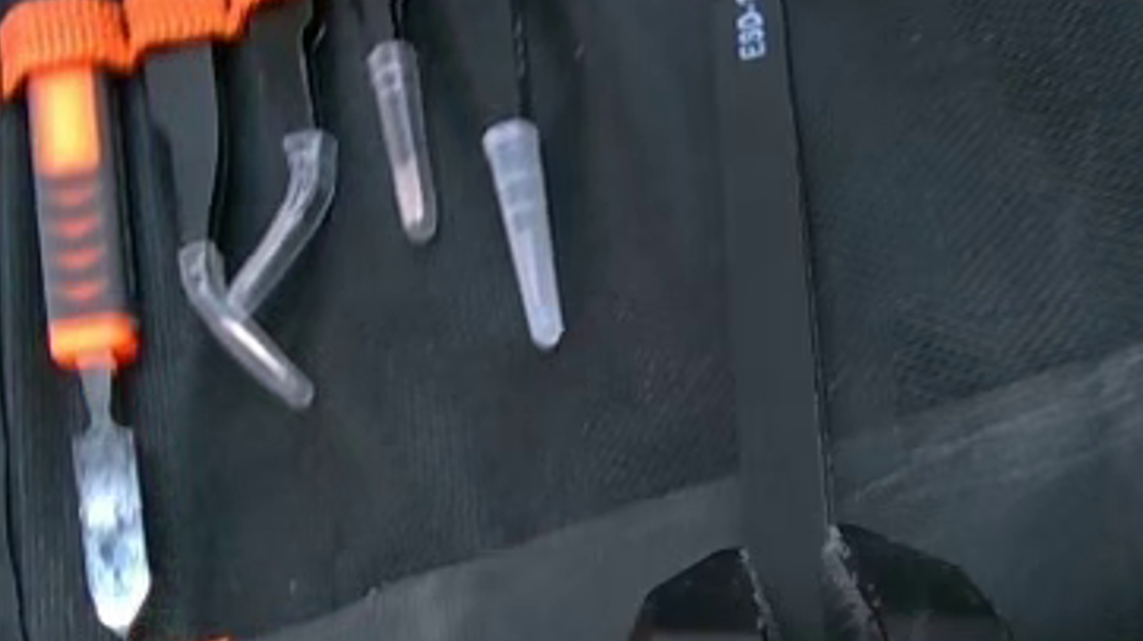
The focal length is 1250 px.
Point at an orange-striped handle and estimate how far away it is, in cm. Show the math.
Pixel: (93, 323)
Opposite edges: (38, 223), (120, 213)
Size in the image = √((120 − 38)² + (223 − 213)²) = 83 px
Real size ≈ 1.0 cm
Distance = focal length × real size / size in the image = 1250 × 1.0 / 83 = 15.1 cm
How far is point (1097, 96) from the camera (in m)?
0.115
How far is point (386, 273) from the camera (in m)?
0.142
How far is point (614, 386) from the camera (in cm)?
12.6
